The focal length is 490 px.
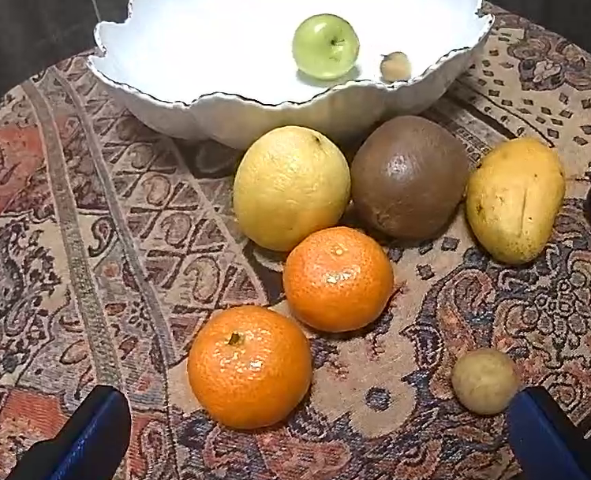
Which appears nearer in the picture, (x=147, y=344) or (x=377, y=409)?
(x=377, y=409)

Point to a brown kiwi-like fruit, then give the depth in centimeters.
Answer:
(408, 175), 21.6 centimeters

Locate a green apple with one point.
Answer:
(326,45)

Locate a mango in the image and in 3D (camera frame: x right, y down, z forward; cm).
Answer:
(514, 199), at (10.2, -1.9, 21.1)

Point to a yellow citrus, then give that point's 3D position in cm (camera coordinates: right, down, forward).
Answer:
(289,187), at (-0.2, -2.2, 20.8)

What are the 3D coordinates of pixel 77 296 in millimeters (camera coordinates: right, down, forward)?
(-115, 29, 237)

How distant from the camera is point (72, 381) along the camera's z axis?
8.00 inches

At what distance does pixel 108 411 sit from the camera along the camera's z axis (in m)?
0.097

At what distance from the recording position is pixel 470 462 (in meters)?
0.151

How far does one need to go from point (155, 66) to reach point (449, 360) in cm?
29.8

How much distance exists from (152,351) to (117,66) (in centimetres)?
20.6

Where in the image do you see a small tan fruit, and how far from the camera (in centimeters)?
[395, 66], 31.2 centimeters

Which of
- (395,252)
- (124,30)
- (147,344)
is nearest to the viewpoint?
(147,344)

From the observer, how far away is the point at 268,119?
9.29 inches

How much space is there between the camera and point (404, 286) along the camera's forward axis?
8.64 inches

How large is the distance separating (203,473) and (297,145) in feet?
0.469

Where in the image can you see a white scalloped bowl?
(165,96)

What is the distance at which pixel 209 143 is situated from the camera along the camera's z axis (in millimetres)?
315

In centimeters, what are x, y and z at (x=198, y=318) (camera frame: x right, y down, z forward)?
(-4.6, 3.7, 22.3)

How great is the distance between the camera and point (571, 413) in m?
0.164

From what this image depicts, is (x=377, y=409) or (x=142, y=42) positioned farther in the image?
(x=142, y=42)

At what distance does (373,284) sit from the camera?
19.1 centimetres

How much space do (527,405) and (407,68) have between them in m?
0.268
